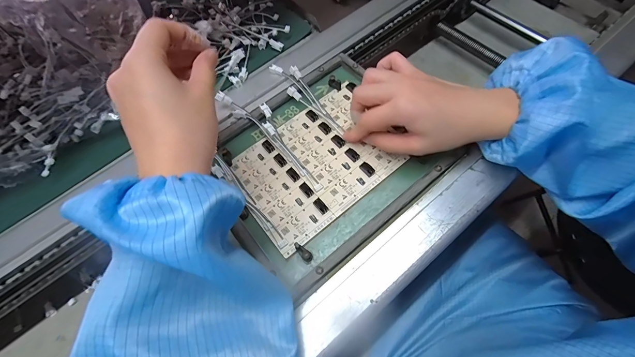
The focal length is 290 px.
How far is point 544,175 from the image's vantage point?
0.938ft

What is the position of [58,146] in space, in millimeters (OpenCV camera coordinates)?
(-301, -38, 340)

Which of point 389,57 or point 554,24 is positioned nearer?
point 389,57

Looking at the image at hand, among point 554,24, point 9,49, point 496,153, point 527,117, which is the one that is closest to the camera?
point 527,117

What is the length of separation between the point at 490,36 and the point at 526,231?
1.510ft

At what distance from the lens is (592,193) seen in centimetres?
27.8

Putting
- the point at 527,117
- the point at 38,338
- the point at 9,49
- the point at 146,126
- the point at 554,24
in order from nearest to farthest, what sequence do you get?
1. the point at 146,126
2. the point at 527,117
3. the point at 9,49
4. the point at 38,338
5. the point at 554,24

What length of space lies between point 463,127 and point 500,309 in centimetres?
28.6

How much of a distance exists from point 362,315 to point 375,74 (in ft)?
0.742

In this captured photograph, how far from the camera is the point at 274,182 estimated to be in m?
0.322

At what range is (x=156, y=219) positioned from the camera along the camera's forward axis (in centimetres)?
16.6

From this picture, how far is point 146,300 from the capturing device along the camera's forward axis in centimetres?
16.9

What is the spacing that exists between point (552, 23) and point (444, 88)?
458mm

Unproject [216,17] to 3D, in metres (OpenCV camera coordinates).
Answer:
(-0.140, -0.223, 0.406)

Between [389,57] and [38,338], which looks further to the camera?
[38,338]

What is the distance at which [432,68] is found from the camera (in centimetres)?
51.4

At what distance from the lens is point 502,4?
1.888 ft

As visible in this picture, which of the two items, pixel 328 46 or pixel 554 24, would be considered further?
pixel 554 24

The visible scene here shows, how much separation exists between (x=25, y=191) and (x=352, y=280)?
1.216ft

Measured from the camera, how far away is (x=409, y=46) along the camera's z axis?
1.730 feet

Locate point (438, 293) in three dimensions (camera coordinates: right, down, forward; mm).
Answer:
(182, 174, 442)

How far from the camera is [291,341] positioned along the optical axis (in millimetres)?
227

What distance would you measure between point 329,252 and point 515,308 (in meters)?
0.296
